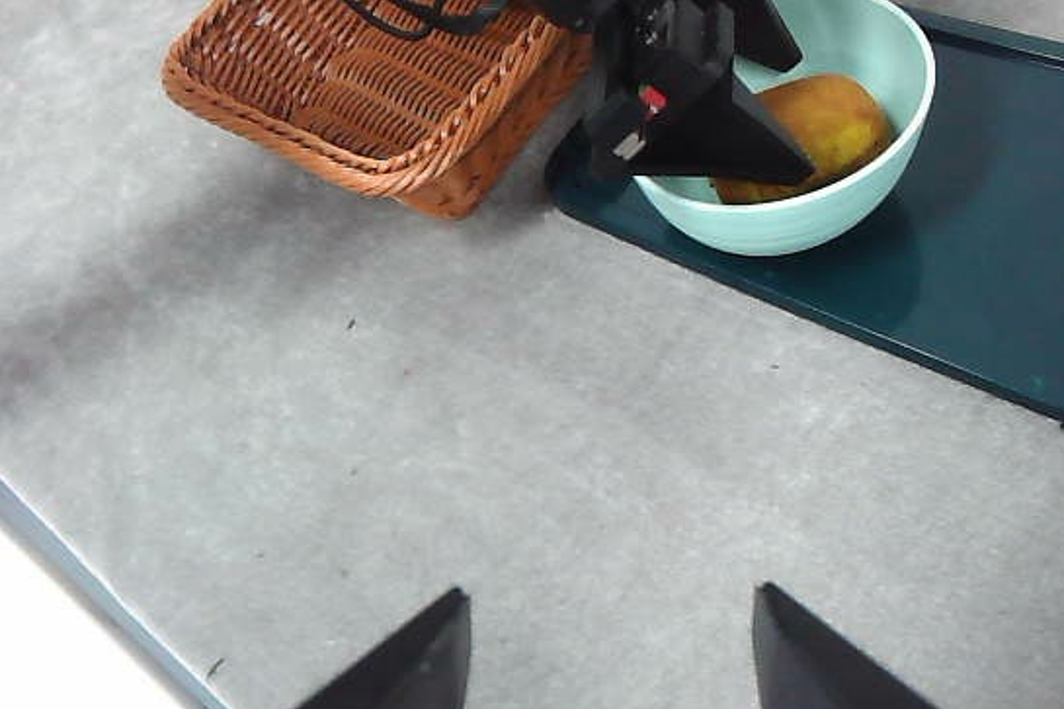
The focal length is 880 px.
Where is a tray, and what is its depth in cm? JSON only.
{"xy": [1031, 264], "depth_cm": 33.8}
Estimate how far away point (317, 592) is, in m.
0.350
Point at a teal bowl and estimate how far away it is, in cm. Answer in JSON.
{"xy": [854, 34], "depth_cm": 35.6}
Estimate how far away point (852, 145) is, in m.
0.334
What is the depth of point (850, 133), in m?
0.333
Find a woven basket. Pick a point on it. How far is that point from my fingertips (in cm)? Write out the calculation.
Where the fingertips would meet: pixel (614, 614), depth ≈ 12.3 cm
Woven basket: pixel (360, 131), depth ≈ 46.0 cm
Forward = object depth − fingertip depth = 46.0 − 12.3 = 33.7 cm
Right of the fingertips ≈ -13.0 cm
Down from the fingertips ≈ -17.1 cm
Total distance = √(forward² + right² + down²) = √(33.7² + (-13.0)² + (-17.1)²) = 40.0 cm
